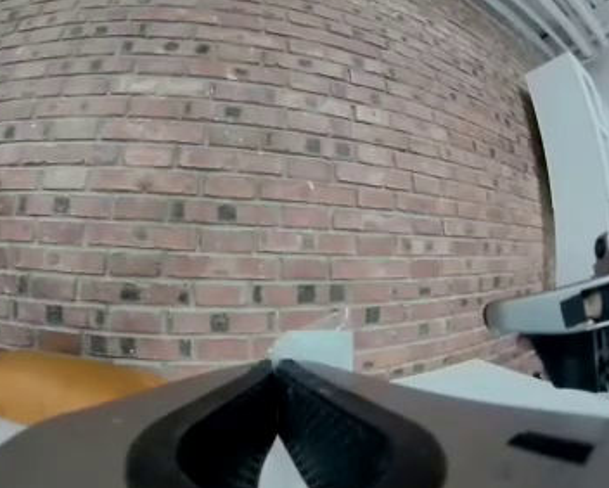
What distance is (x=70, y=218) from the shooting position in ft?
1.360

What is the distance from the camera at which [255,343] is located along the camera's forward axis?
1.782ft

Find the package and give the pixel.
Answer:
[312, 350]

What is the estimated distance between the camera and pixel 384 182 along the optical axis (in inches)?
26.43

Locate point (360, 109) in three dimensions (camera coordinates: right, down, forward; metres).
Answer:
(0.159, -0.360, 0.658)

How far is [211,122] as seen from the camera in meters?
0.524

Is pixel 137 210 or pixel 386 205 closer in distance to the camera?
pixel 137 210

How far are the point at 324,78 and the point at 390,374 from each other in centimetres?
80.7

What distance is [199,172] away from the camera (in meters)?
0.514

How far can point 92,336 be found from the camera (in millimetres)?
424

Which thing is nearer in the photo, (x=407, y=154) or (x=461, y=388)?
(x=461, y=388)

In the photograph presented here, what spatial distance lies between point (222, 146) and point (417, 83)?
0.663 meters

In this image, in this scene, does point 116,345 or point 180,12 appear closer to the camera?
point 116,345

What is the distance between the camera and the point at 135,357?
45.5 cm

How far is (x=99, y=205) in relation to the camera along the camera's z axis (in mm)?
438

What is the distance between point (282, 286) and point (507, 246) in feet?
2.810

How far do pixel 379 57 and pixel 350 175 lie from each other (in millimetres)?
426

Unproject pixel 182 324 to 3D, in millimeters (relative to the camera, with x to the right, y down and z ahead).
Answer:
(-249, 170, 492)
